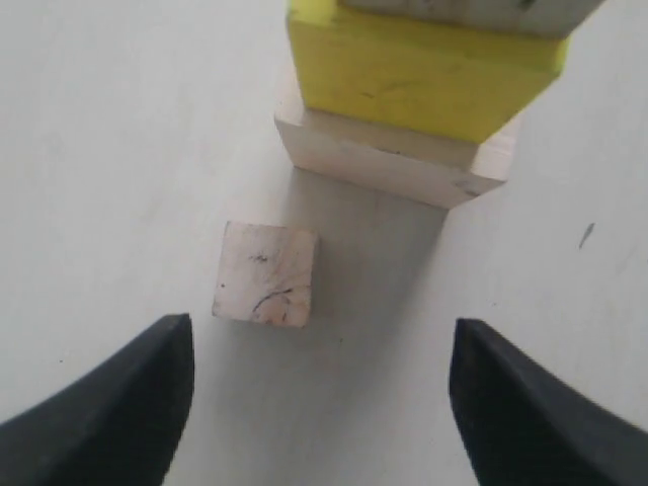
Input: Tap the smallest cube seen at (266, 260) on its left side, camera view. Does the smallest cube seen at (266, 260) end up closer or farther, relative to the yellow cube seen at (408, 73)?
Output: closer
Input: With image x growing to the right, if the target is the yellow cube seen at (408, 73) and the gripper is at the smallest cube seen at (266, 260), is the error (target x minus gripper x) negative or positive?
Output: positive
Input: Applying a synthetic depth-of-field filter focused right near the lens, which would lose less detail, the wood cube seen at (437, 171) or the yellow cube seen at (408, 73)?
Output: the yellow cube
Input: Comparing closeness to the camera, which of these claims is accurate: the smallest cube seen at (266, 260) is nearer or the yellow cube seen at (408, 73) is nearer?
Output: the yellow cube is nearer
